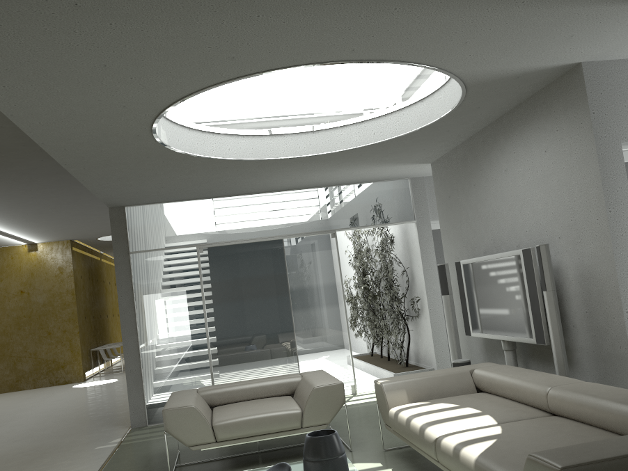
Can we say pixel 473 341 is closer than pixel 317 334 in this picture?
Yes

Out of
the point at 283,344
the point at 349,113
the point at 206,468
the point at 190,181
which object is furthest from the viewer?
the point at 283,344

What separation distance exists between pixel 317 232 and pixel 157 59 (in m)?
4.73

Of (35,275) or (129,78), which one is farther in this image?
(35,275)

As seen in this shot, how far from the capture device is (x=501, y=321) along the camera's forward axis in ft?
18.2

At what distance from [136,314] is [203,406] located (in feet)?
8.72

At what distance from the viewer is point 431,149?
6.68 m

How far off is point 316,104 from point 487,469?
11.5 ft

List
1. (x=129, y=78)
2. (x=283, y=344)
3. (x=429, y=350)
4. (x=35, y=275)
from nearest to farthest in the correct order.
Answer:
(x=129, y=78) < (x=283, y=344) < (x=429, y=350) < (x=35, y=275)

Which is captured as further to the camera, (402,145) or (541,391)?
(402,145)

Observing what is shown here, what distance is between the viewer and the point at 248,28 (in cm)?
316

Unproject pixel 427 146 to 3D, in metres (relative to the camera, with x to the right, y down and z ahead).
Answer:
(1.18, -0.93, 6.48)

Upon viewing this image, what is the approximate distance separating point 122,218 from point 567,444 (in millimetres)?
6011

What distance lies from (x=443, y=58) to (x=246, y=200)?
437 centimetres

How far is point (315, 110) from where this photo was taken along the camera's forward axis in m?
5.63

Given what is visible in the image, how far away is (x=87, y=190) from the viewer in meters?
9.35

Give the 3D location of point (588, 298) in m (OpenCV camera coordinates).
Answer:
(2.04, 0.47, 4.58)

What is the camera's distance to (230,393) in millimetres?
5646

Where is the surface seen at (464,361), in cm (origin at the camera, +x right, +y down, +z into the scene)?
(152, 127, 621)

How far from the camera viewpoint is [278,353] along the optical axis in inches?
304

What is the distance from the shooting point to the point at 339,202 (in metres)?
8.10

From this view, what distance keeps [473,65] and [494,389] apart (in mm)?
2290

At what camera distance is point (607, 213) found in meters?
4.27
